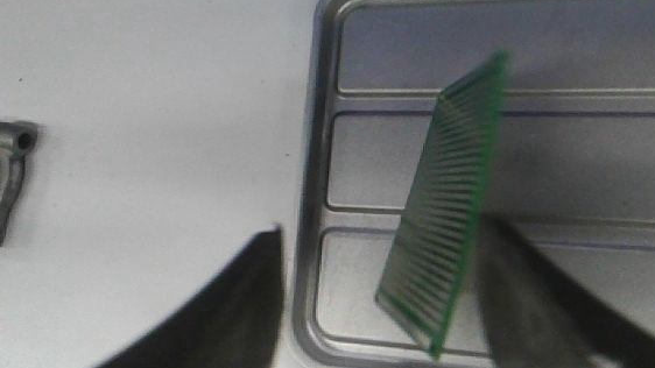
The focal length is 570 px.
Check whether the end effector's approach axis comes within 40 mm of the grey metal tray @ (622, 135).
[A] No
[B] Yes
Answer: A
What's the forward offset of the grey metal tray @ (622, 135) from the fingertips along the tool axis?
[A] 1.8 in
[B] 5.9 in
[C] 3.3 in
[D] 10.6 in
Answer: C
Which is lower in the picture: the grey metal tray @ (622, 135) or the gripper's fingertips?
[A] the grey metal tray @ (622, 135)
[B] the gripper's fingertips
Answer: B
